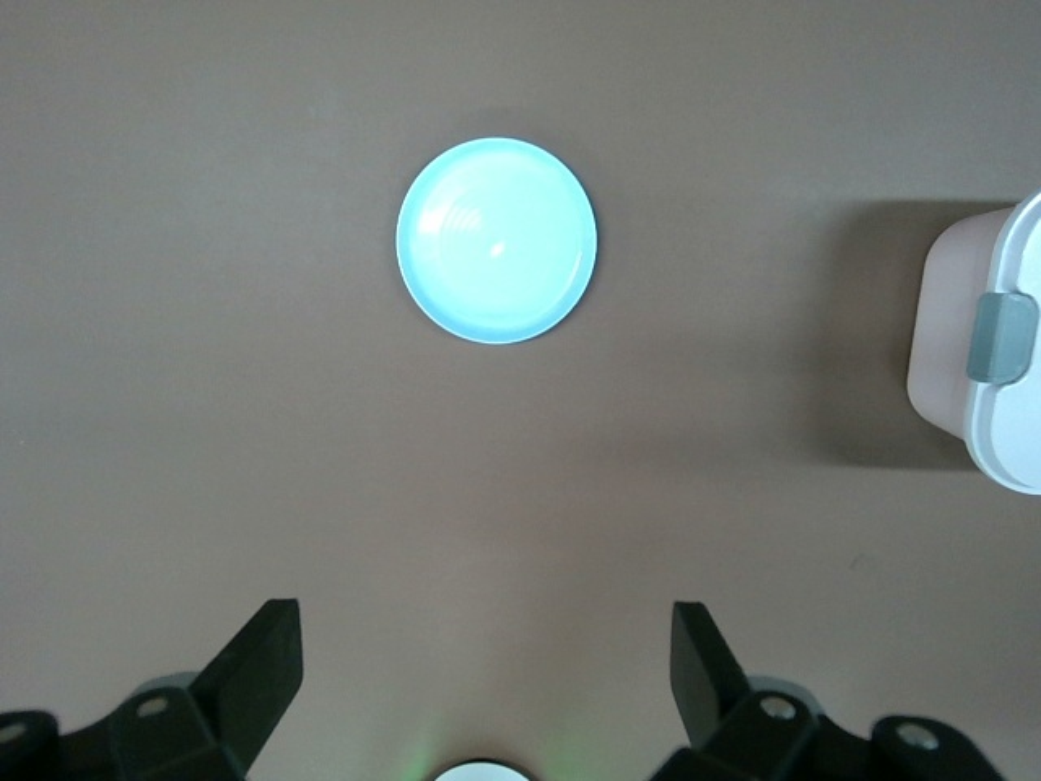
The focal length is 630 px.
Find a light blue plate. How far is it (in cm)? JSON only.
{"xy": [496, 226], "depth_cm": 58.7}
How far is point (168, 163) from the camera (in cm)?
59.3
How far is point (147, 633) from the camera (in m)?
0.697
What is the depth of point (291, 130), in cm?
58.3
